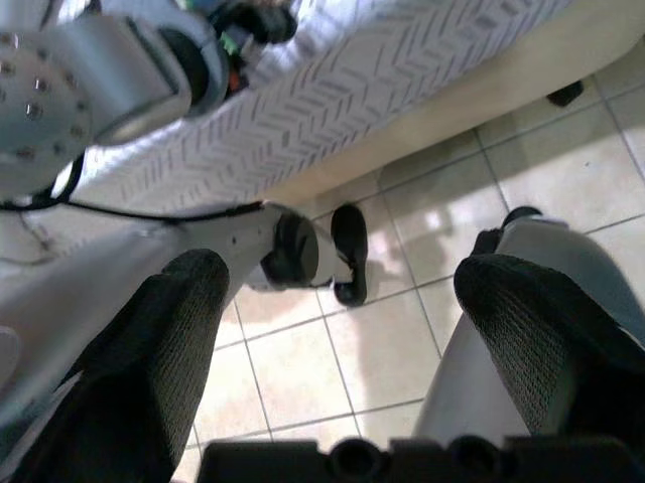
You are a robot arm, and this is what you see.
1. Let me know whether the surface at (x=111, y=250) is farther from the camera than 9 cm.
yes
2. Pick the nearer of the surface at (x=448, y=314) and the surface at (x=237, y=394). Tell me briefly.
The surface at (x=448, y=314), it seems.
3. What's the camera's distance to the surface at (x=211, y=159)? Tell me briefly.
Looks like 40.2 cm.
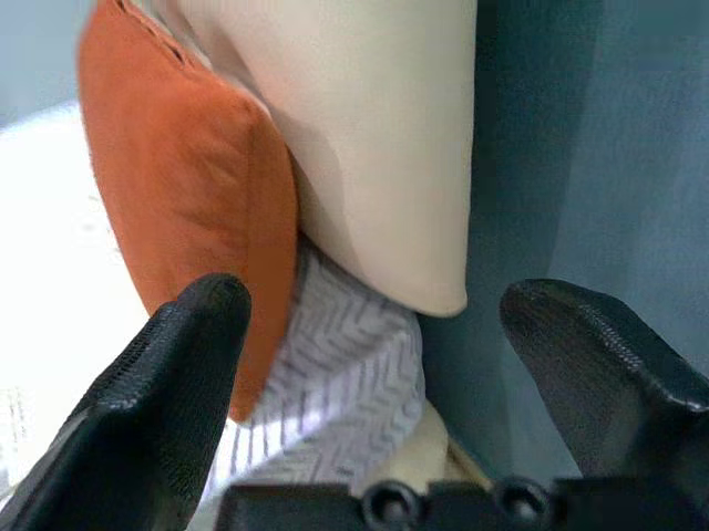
4. Let me know whether the surface at (x=310, y=478) is farther from the camera than 50 cm.
no
5. Pick the nearer of the surface at (x=183, y=136) and the surface at (x=327, y=394). Tell me briefly.
The surface at (x=183, y=136), it seems.
6. What's the camera's distance to the surface at (x=689, y=165)? Tell me briefly.
Looks like 20.6 cm.
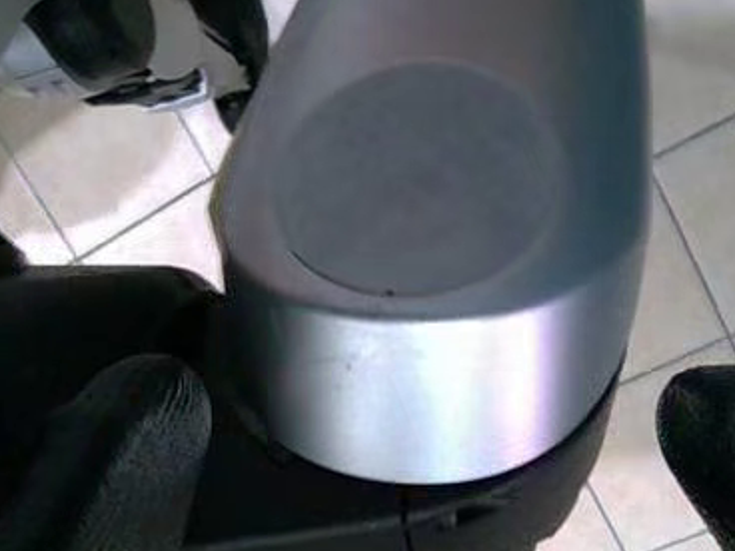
7. Let me know whether the surface at (x=552, y=240) is farther from the camera than 15 cm.
no
8. What's the camera's distance to the surface at (x=718, y=438)? Tell me briefly.
Looks like 8.9 cm.
